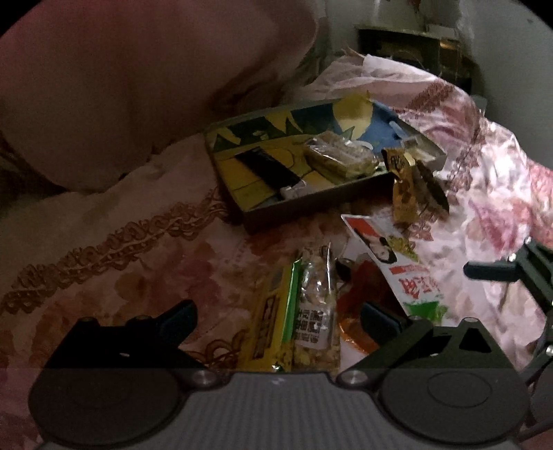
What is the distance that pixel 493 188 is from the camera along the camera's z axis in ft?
1.199

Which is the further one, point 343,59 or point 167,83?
point 343,59

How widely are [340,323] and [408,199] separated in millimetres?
191

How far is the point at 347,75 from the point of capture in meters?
0.592

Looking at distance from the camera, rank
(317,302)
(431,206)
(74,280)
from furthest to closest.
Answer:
(431,206) > (74,280) > (317,302)

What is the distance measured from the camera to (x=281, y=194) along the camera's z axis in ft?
1.042

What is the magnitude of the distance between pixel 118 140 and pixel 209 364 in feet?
1.611

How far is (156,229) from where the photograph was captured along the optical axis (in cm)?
26.4

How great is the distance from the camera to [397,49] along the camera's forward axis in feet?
2.483

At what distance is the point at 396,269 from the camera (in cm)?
19.5

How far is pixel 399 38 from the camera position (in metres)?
0.717

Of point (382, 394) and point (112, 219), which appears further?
point (112, 219)

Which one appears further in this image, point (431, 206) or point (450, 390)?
point (431, 206)

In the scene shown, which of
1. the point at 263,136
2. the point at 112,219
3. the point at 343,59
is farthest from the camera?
the point at 343,59

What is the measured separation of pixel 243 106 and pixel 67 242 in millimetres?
534

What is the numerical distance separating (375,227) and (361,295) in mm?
72

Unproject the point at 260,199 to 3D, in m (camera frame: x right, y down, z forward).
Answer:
(-0.024, -0.051, 0.320)

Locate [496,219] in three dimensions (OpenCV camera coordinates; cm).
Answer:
(32.6, -3.0, 28.1)

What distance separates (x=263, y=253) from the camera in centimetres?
26.0

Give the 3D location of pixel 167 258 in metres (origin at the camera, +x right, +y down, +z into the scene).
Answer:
(-0.109, 0.017, 0.232)

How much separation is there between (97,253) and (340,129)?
0.447 m

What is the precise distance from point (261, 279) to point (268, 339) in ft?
0.267

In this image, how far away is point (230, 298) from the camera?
0.712 feet
